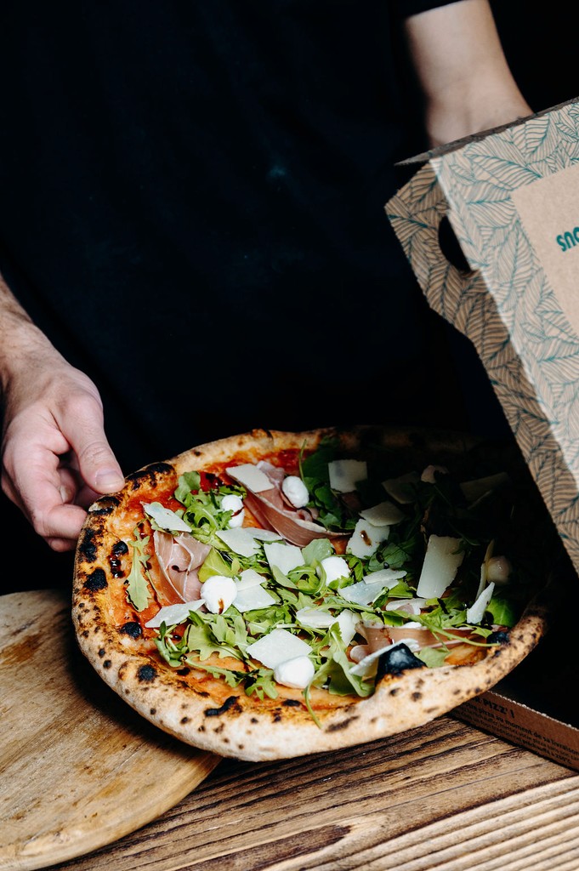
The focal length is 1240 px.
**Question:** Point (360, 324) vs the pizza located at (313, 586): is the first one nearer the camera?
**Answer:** nope

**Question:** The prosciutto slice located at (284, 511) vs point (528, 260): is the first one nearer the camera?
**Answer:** nope

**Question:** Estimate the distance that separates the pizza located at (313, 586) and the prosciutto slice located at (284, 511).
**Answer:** around 0.083 m

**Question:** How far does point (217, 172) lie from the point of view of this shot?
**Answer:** around 0.974 m

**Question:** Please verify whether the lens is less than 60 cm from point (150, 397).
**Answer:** nope

